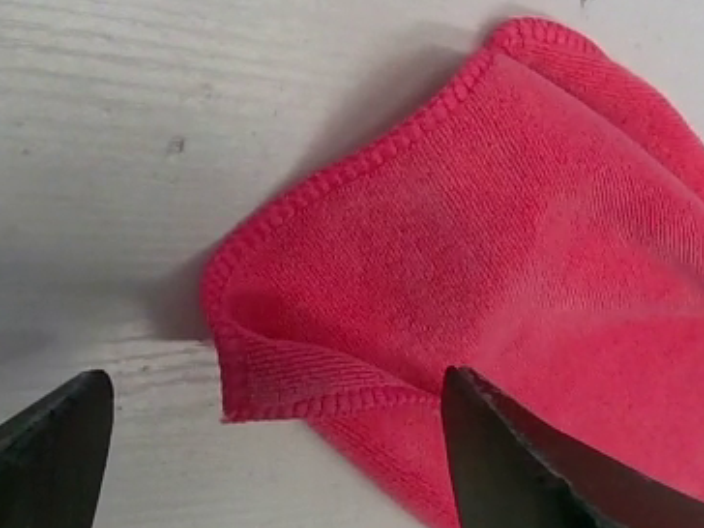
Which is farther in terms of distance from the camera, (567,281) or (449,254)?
(567,281)

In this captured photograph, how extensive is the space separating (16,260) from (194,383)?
0.169 ft

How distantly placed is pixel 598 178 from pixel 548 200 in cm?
1.5

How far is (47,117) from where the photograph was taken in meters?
0.15

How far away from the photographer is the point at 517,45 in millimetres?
197

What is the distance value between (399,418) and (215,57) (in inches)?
4.24

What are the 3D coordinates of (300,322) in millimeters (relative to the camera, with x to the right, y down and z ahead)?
(-13, 14, 186)

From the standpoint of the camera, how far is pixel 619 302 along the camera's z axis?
9.37 inches

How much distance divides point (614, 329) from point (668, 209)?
5.5 centimetres

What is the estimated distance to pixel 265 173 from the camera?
175mm

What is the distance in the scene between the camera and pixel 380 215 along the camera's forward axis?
7.33 inches

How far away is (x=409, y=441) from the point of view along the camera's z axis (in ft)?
0.69

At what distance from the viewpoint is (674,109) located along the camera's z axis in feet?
0.75

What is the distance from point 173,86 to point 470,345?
107 millimetres

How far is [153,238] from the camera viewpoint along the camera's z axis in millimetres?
165

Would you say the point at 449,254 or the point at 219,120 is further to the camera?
the point at 449,254

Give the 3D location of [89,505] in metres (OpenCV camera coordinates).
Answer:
(-0.046, 0.042, 0.129)

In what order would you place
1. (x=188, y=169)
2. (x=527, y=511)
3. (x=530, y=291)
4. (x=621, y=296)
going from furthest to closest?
(x=621, y=296), (x=530, y=291), (x=188, y=169), (x=527, y=511)

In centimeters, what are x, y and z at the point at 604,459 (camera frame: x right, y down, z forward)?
(3.3, 2.5, 9.9)

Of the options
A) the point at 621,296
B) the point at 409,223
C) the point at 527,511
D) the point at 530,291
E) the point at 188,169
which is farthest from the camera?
the point at 621,296

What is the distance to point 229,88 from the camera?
16.5cm

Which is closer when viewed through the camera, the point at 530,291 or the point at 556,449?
the point at 556,449
